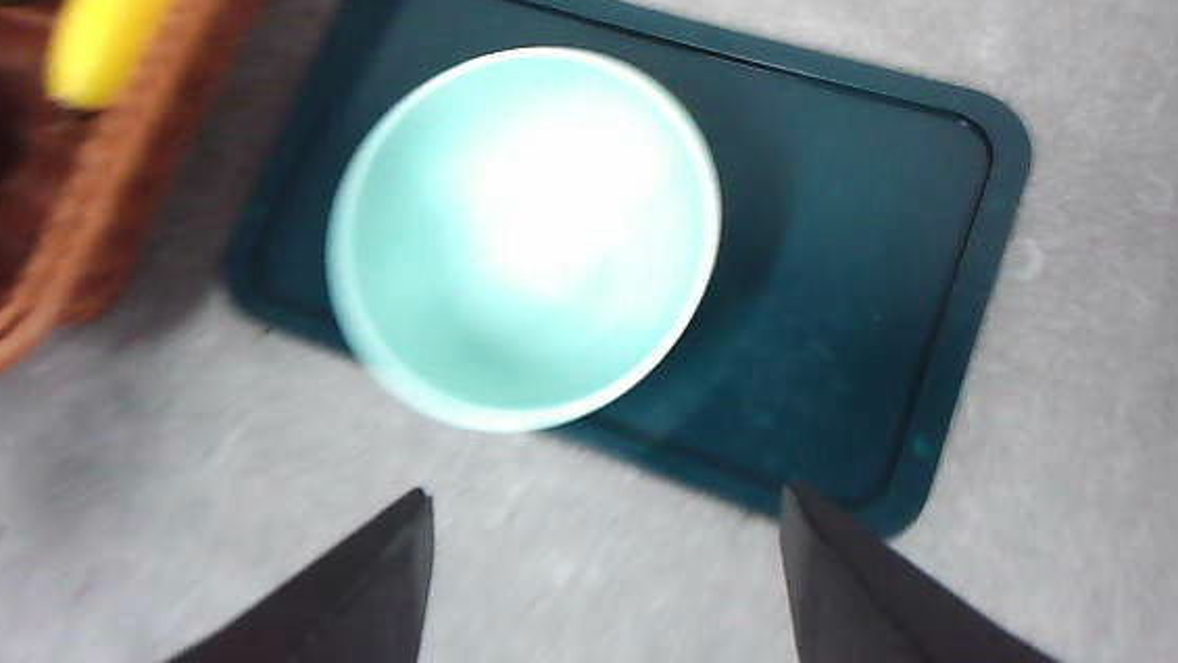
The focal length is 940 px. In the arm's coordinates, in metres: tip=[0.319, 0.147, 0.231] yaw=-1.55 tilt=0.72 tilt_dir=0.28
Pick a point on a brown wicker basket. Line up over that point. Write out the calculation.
Brown wicker basket: at (36, 259)
Where the gripper would land: (734, 571)
Offset right in the image ≈ -0.214 m
Offset up in the image ≈ 0.093 m
Image right, in the arm's axes = (cos(yaw), sin(yaw)) = (cos(-1.55), sin(-1.55)) = (0.021, -1.000)
Image up, in the arm's axes = (-sin(yaw), cos(yaw)) = (1.000, 0.021)
Move = offset right * image right + offset up * image up = -0.214 * (0.021, -1.000) + 0.093 * (1.000, 0.021) = (0.089, 0.216) m
Goal = tip + move = (0.319, 0.147) + (0.089, 0.216) = (0.408, 0.363) m
Length of the move = sqrt(0.089^2 + 0.216^2) = 0.234 m
Already lined up (within 0.02 m)? 0.234 >= 0.02, so no
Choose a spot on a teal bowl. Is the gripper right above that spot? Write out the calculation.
Teal bowl: at (524, 232)
Where the gripper would land: (734, 571)
Offset right in the image ≈ -0.071 m
Offset up in the image ≈ 0.118 m
Image right, in the arm's axes = (cos(yaw), sin(yaw)) = (cos(-1.55), sin(-1.55)) = (0.021, -1.000)
Image up, in the arm's axes = (-sin(yaw), cos(yaw)) = (1.000, 0.021)
Move = offset right * image right + offset up * image up = -0.071 * (0.021, -1.000) + 0.118 * (1.000, 0.021) = (0.117, 0.073) m
Goal = tip + move = (0.319, 0.147) + (0.117, 0.073) = (0.436, 0.220) m
Length of the move = sqrt(0.117^2 + 0.073^2) = 0.138 m
Lined up (within 0.02 m)? 0.138 >= 0.02, so no
